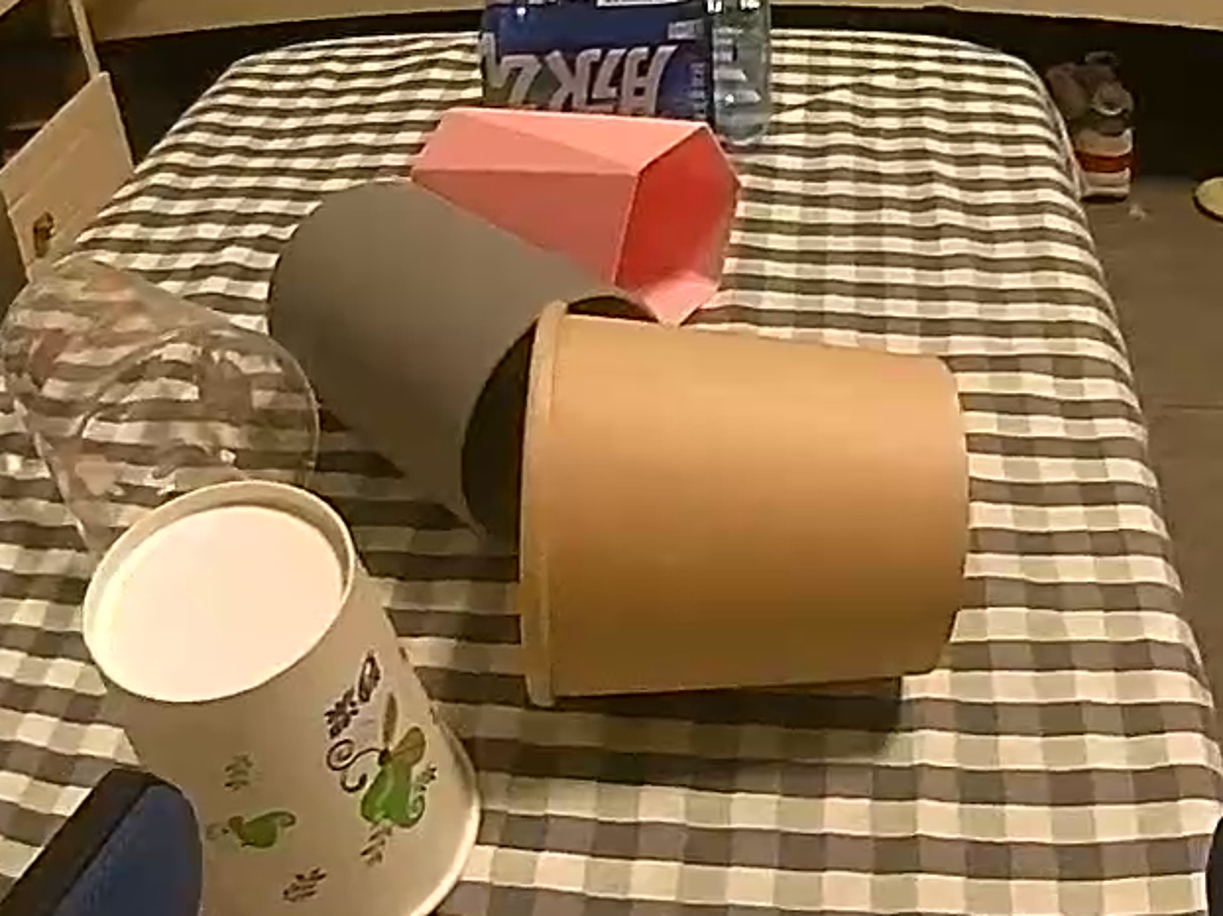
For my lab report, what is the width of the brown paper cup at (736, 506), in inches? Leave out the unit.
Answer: 3.5
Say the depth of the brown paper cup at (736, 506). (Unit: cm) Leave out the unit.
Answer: 23.7
